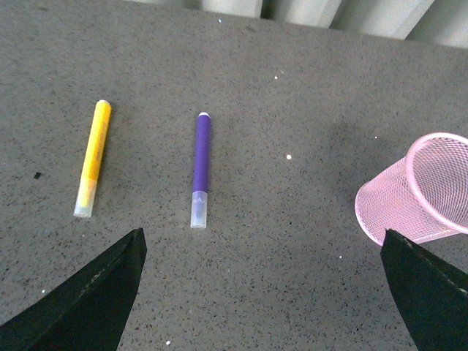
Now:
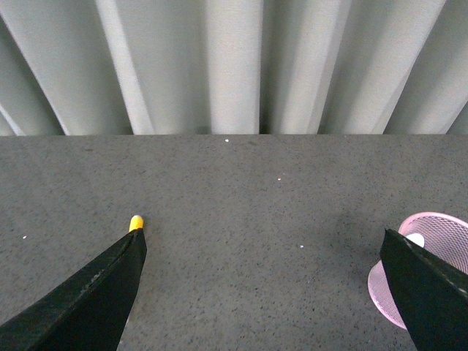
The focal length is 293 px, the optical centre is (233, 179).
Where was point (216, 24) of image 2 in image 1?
out of view
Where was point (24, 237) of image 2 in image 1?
out of view
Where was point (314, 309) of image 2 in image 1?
[291, 222]
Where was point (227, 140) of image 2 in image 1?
[219, 21]
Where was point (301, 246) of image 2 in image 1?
[289, 156]
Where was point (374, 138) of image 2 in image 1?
[394, 43]
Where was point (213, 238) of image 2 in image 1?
[191, 137]
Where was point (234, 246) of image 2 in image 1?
[214, 147]
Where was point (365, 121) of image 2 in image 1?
[389, 19]
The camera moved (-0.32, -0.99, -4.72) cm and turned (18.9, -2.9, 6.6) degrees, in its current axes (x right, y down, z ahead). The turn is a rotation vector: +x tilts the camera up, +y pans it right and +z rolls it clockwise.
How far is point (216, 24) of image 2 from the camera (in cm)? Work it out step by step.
In image 1: out of view, so can't triangulate
Depth ≈ 40.1 cm
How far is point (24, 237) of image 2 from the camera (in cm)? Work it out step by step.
In image 1: out of view, so can't triangulate
Depth ≈ 37.7 cm
